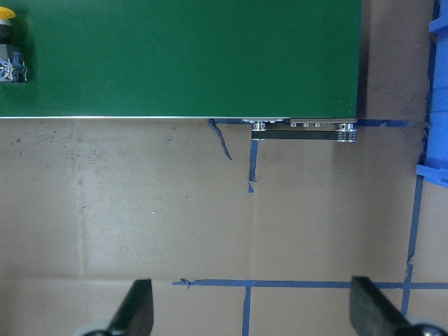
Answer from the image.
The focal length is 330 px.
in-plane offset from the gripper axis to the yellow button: 25 cm left / 20 cm up
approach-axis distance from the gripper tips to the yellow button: 22 cm
